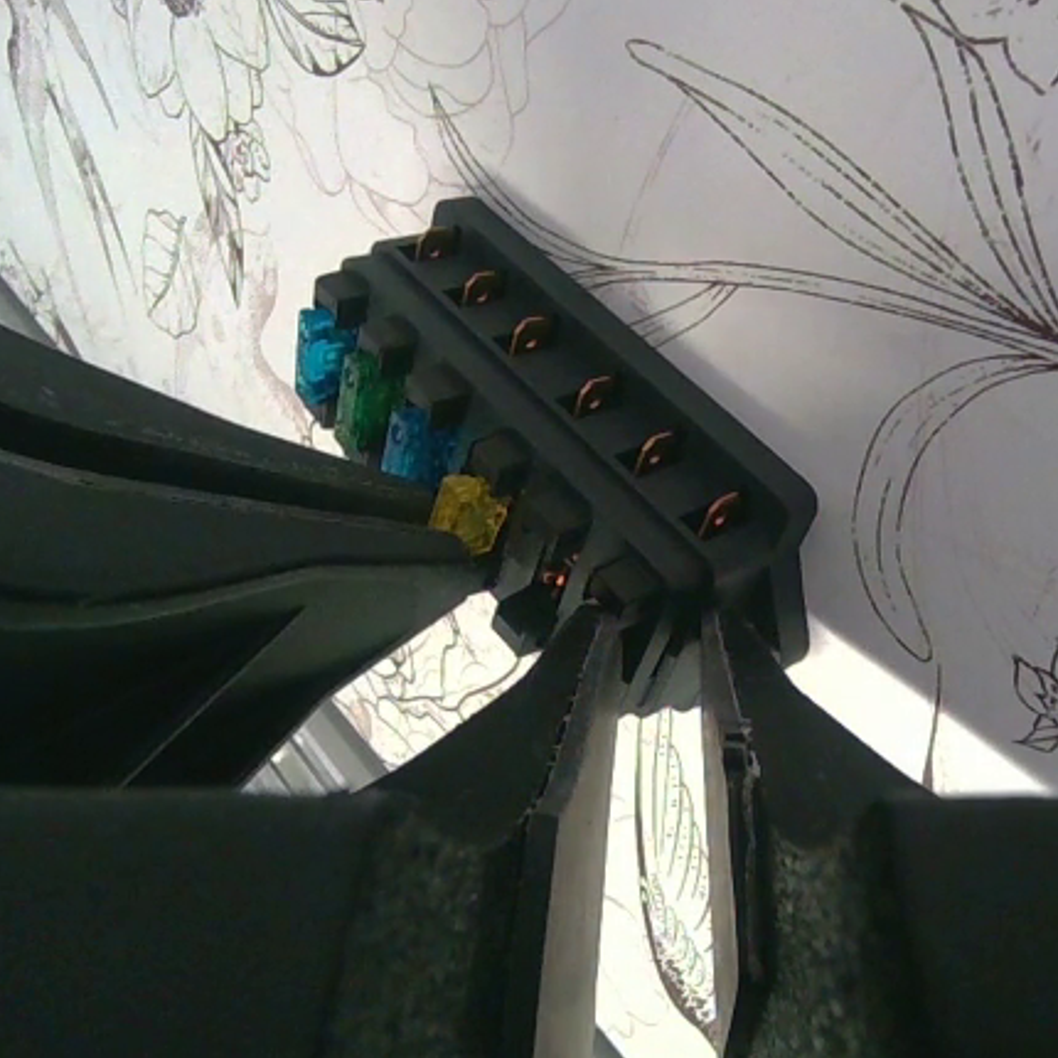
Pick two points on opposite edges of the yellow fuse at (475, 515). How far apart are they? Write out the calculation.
Physical span ~ 1.1 cm
Edge pixels: (437, 498), (500, 526)
Span in pixels = sqrt((500 - 437)**2 + (526 - 498)**2) = 69 px
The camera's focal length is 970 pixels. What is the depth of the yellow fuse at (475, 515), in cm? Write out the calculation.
Depth = focal length * physical span / span in pixels = 970 * 1.1 / 69 = 15.5 cm
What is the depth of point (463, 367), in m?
0.159
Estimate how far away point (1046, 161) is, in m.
0.111
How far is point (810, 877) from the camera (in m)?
0.045
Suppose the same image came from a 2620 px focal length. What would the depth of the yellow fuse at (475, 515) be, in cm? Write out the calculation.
Depth = focal length * physical span / span in pixels = 2620 * 1.1 / 69 = 41.8 cm
